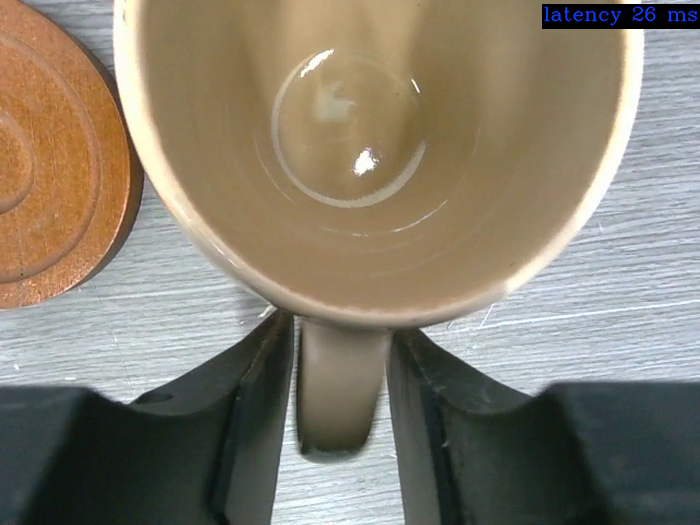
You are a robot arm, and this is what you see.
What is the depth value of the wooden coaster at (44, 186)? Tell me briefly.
The depth is 15.2 cm.
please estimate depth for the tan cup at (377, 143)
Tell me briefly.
14.3 cm from the camera.
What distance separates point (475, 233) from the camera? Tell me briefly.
About 9.4 cm from the camera.
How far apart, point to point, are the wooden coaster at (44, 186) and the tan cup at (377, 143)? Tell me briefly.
~12.0 cm
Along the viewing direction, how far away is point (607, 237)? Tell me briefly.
Somewhere near 17.4 cm.
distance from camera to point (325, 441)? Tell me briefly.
That's 10.6 cm.
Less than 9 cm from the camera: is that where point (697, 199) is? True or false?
false
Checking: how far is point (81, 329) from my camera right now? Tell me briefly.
Somewhere near 17.2 cm.
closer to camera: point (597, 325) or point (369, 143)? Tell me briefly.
Point (369, 143) sits closer.
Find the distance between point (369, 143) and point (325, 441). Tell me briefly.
Estimated: 9.3 cm.
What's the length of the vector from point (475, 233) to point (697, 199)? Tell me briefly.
14.0 cm or so.
